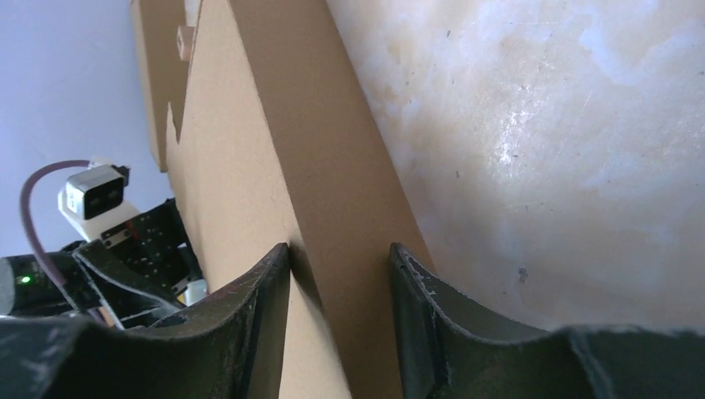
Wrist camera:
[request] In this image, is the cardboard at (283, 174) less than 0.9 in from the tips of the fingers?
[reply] No.
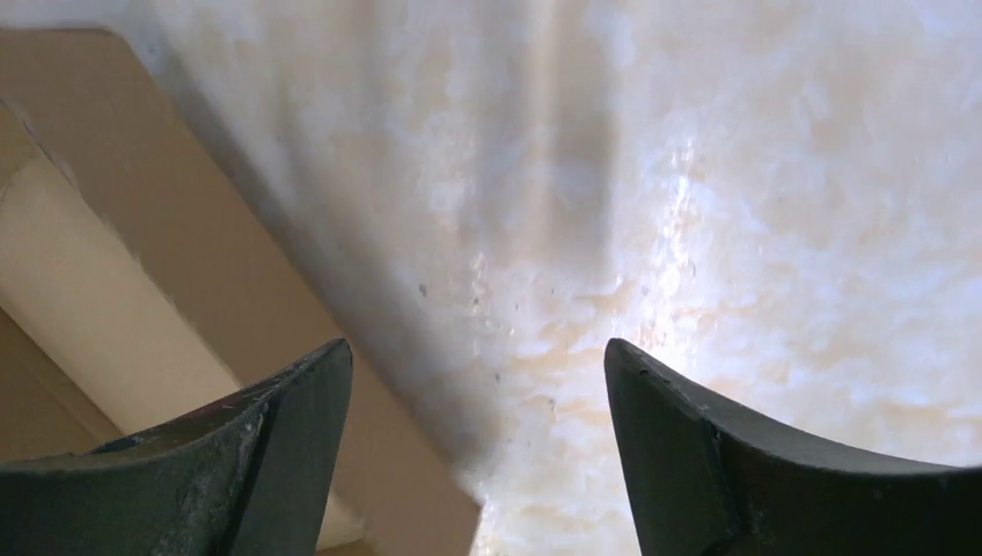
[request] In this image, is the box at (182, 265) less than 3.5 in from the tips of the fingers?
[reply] No.
